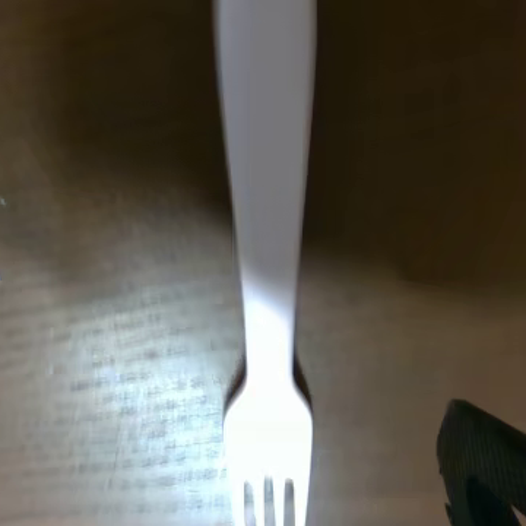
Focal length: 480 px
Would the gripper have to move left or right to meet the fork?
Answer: right
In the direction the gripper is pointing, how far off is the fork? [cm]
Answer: 5.2
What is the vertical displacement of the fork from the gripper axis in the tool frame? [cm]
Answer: up: 7.5
